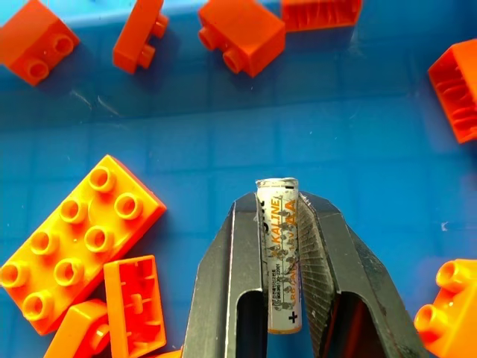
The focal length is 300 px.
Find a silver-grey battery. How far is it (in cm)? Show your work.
Pixel: (278, 253)
Edge pixels: (277, 178), (280, 333)
Span in the image = √((280 - 277)² + (333 - 178)²) = 155 px
True span ≈ 5.0 cm
Distance from the camera = focal length · true span / span in the image = 300 · 5.0 / 155 = 9.7 cm
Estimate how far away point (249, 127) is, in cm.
13.0
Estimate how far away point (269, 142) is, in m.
0.128
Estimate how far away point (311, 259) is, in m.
0.075
